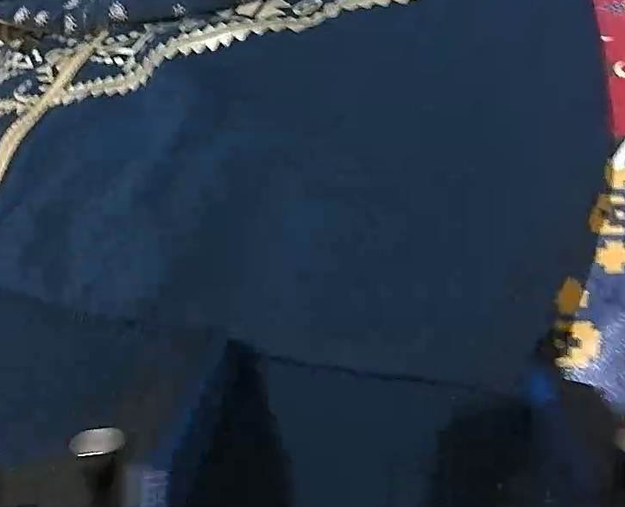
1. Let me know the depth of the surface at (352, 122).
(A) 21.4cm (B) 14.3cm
B
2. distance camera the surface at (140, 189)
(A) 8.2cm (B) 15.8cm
B
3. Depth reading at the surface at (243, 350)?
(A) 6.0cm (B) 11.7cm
B
